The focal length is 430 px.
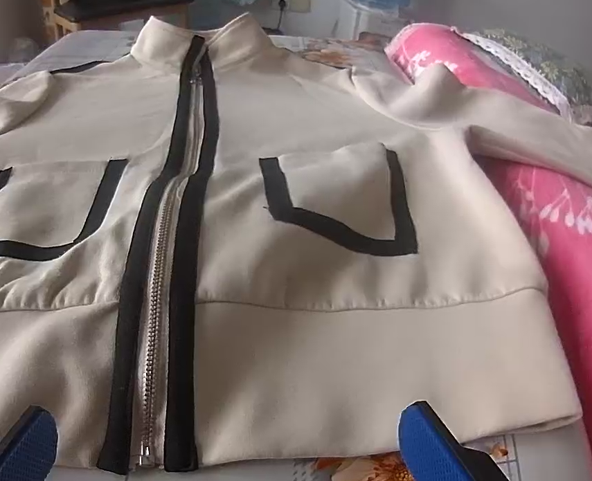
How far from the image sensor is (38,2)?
1.42 meters

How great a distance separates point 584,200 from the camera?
0.38 m

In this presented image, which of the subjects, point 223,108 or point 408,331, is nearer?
point 408,331

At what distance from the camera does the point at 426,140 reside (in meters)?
0.40

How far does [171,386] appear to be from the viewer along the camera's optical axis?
18.9 cm

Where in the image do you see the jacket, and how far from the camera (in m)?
(204, 267), 0.234 m

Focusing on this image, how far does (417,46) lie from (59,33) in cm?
122.9

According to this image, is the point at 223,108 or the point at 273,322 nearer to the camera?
the point at 273,322

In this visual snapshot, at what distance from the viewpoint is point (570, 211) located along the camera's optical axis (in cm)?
36.9

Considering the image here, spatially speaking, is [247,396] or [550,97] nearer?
[247,396]

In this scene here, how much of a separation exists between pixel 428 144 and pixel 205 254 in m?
0.26

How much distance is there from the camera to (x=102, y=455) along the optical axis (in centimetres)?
16.9

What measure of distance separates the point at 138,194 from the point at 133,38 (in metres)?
0.51

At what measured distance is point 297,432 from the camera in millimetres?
192

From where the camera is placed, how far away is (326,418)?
198 millimetres

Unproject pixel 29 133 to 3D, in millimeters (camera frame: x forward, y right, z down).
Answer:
(350, -255, -114)

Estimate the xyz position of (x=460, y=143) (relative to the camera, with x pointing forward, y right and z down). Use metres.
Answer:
(0.388, 0.162, -0.097)

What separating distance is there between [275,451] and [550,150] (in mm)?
418
